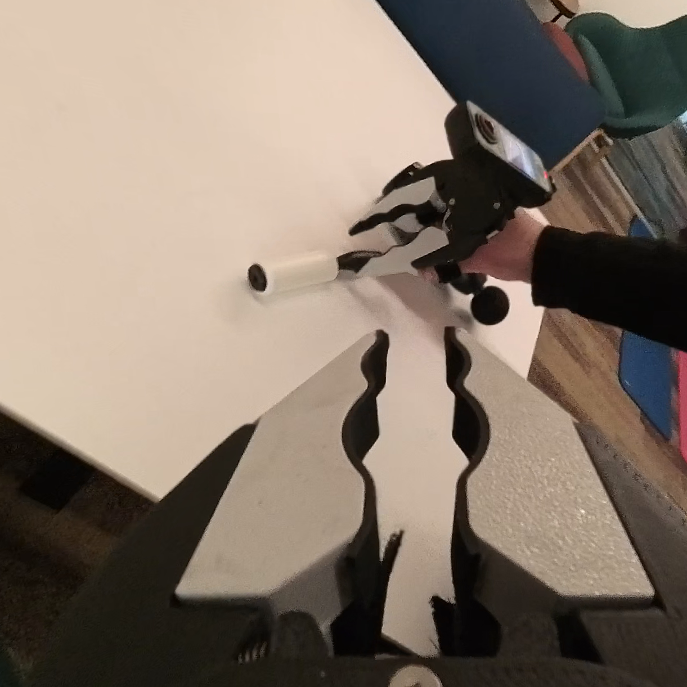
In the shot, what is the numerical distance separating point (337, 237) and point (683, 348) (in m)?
0.357

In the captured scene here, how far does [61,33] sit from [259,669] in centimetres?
50.8

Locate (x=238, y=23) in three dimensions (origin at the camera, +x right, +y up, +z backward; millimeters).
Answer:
(-104, 342, -547)

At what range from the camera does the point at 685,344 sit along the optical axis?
1.162ft

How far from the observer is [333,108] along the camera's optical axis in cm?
58.8

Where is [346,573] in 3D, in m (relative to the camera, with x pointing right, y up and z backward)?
(0.001, -0.036, -0.068)

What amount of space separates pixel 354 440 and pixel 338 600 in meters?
0.032

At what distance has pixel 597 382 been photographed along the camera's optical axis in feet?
7.093

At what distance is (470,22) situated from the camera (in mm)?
807

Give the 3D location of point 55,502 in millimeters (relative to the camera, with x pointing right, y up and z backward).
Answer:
(-469, -272, -834)

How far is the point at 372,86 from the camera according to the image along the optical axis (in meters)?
0.651

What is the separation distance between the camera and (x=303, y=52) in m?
0.594

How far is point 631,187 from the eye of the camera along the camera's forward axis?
12.050 feet

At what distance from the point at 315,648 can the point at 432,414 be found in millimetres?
440

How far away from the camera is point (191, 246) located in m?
0.408

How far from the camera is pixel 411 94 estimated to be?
2.316ft
